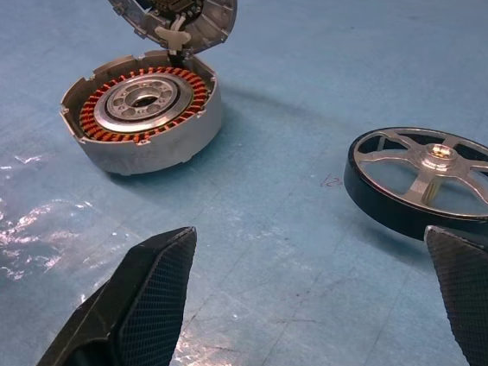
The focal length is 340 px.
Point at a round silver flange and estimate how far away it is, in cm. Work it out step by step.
Position in the image: (141, 104)
Edges: (95, 119), (190, 87)
Apparent span = √((190 − 95)² + (119 − 87)²) = 100 px
Physical span ≈ 6.3 cm
Distance = focal length × physical span ÷ apparent span = 340 × 6.3 ÷ 100 = 21.4 cm
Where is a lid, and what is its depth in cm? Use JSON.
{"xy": [188, 22], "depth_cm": 21.6}
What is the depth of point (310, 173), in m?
0.212
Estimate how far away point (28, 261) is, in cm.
18.3
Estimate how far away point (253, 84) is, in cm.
27.8
